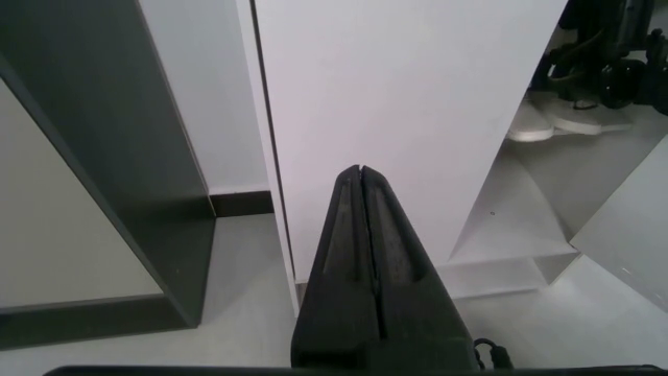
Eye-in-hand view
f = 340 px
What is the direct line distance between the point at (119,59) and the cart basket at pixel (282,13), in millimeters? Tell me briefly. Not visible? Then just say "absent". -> absent
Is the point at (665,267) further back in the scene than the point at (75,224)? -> Yes.
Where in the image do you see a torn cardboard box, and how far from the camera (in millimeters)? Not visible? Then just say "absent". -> absent
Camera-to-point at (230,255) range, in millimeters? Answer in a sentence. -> The distance between the lens and the point at (230,255) is 747 mm.
